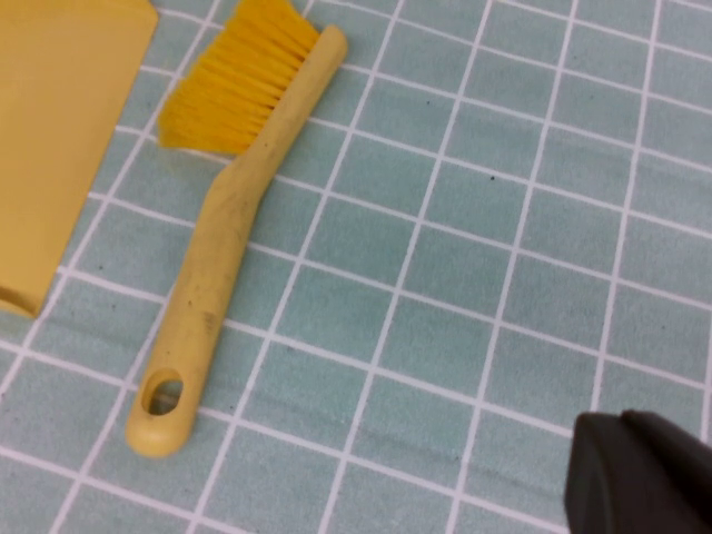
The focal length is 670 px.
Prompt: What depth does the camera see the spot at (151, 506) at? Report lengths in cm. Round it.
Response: 27

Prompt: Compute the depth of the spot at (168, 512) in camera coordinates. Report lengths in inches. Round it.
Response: 11

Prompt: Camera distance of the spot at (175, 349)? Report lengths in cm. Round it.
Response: 28

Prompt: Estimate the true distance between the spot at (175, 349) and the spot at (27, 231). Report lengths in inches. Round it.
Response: 4

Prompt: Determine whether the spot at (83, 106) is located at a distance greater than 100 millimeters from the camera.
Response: yes

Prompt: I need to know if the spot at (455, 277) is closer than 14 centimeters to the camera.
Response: no

